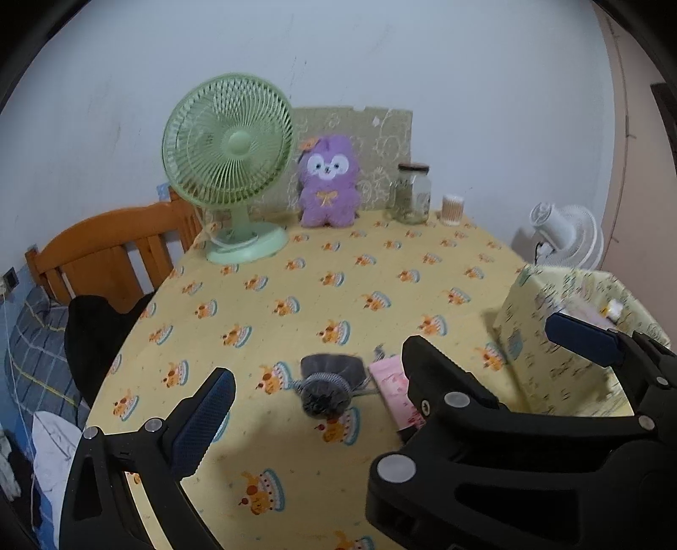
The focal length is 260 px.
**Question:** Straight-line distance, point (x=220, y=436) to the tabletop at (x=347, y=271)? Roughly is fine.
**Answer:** about 12 in

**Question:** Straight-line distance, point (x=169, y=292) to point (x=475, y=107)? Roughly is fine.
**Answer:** about 34 in

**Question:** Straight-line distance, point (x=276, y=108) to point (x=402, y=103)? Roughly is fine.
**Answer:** about 15 in

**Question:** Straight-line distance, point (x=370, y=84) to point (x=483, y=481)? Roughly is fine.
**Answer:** about 28 in

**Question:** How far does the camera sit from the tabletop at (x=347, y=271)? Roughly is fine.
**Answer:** about 16 in

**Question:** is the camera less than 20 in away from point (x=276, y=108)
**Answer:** yes

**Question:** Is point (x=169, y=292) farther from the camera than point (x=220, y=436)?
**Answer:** yes

